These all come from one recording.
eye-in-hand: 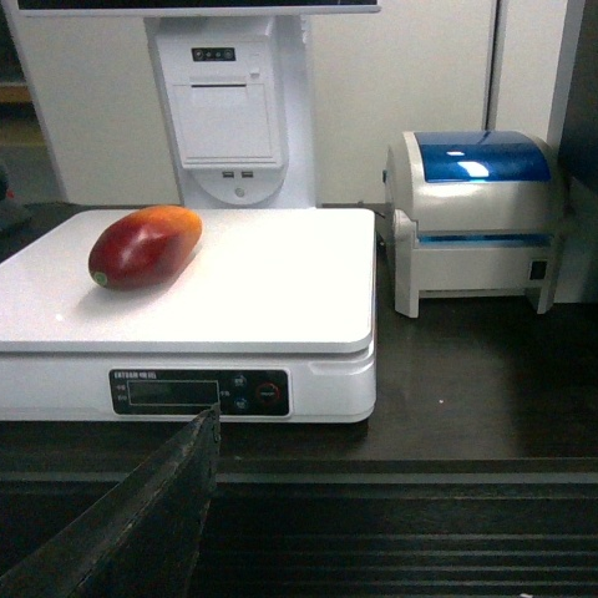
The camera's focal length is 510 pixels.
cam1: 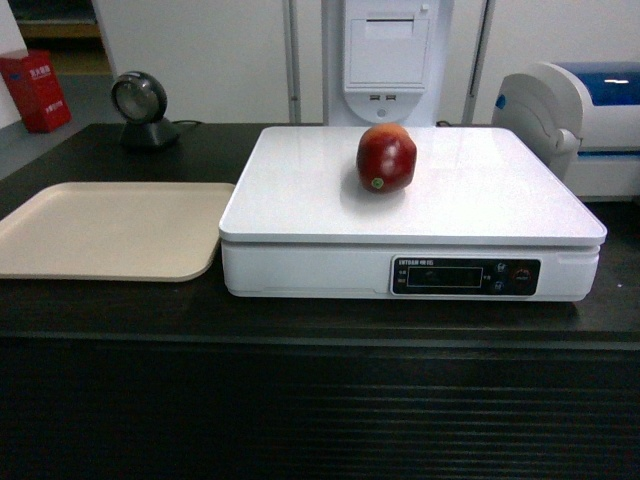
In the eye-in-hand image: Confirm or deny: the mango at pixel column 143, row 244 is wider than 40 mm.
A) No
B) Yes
B
